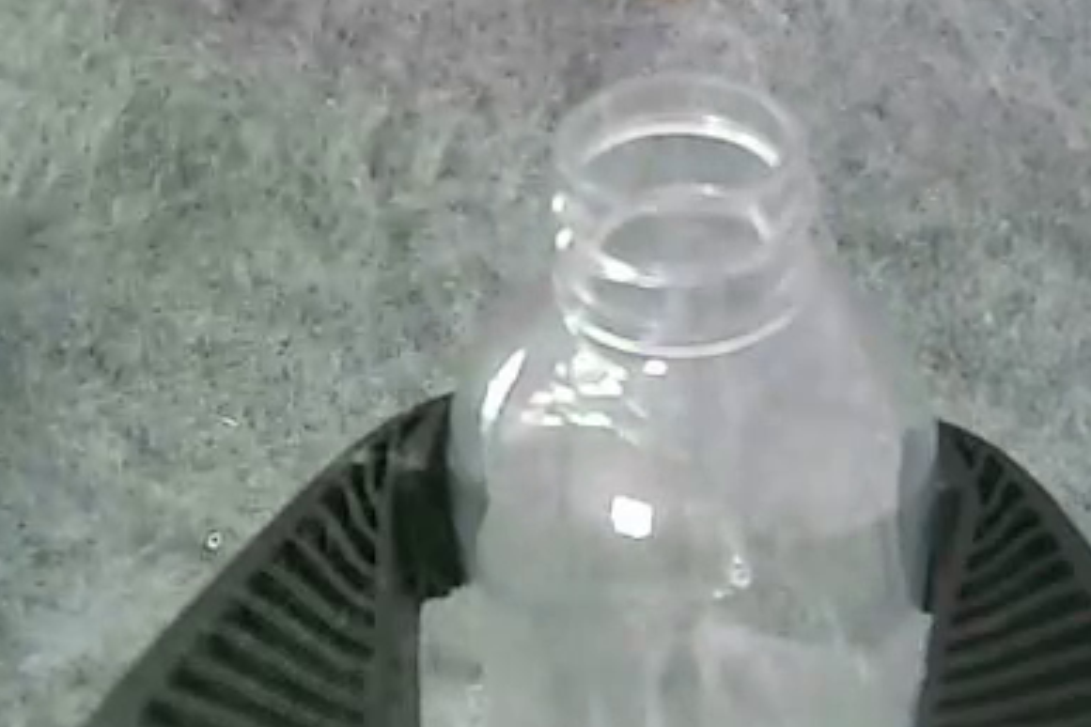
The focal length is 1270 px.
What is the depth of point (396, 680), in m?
0.099
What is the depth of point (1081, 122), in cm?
25.2
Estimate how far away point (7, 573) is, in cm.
23.6
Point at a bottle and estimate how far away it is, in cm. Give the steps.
Location: (745, 511)
Edges: (458, 498), (923, 498)
Span in pixels = 923 - 458 = 465 px
Actual span: about 4.7 cm
Distance = focal length * actual span / span in pixels = 1270 * 4.7 / 465 = 12.8 cm
